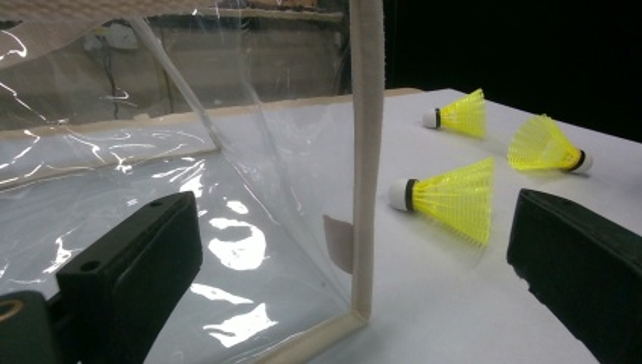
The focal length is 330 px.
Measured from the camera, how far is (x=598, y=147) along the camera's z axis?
45.6 centimetres

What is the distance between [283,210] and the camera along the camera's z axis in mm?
270

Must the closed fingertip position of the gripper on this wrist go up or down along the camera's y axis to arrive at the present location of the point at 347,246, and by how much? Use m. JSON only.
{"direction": "down", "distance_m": 0.025}

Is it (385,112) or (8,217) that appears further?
(385,112)

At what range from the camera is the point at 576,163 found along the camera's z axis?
1.186 ft

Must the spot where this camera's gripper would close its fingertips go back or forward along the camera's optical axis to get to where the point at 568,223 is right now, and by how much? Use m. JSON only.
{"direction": "back", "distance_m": 0.041}

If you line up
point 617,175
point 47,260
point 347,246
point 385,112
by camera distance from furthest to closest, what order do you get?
point 385,112 → point 617,175 → point 47,260 → point 347,246

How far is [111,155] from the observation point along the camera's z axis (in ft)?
1.052

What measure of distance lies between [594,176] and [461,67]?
2.692 feet

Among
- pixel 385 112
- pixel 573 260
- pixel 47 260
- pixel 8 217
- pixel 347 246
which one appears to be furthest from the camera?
pixel 385 112

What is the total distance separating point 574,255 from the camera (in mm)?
71

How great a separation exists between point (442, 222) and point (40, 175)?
340mm

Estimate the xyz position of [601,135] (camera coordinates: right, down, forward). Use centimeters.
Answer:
(43.2, -7.2, 50.3)

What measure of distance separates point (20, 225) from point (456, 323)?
0.292 metres

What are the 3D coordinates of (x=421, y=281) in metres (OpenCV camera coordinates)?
(0.065, 0.064, 0.212)

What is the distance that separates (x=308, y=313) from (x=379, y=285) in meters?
0.050

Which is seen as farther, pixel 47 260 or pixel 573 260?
pixel 47 260

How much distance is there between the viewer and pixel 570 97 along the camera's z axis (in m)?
0.812

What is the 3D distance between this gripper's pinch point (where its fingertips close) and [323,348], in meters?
0.092

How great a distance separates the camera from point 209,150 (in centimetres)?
34.5

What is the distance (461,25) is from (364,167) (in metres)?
1.134

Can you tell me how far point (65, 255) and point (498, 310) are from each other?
0.271m

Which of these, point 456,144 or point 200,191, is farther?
point 456,144

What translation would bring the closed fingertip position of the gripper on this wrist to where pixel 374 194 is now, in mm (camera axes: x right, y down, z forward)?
(14, -2, 36)

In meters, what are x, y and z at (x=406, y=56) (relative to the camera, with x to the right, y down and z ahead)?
(0.339, -0.501, 1.311)

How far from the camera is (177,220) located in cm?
7.6

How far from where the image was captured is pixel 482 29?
996 mm
